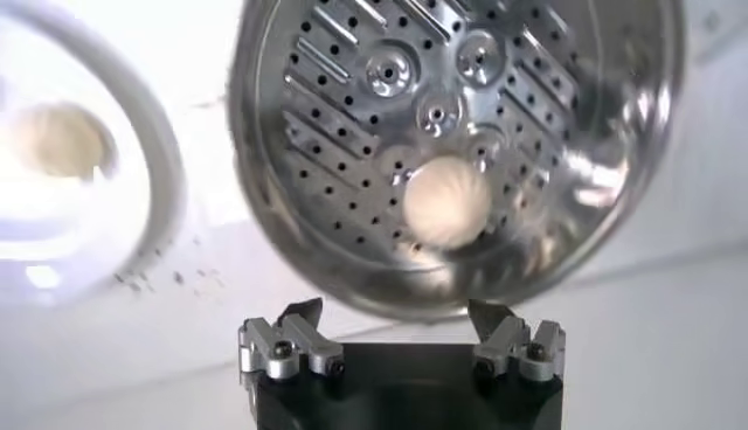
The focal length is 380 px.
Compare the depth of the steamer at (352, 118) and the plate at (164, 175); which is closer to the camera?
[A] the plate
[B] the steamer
[B]
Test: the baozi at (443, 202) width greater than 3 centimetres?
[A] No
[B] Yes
[B]
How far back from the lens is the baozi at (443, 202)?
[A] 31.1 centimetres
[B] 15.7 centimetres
[A]
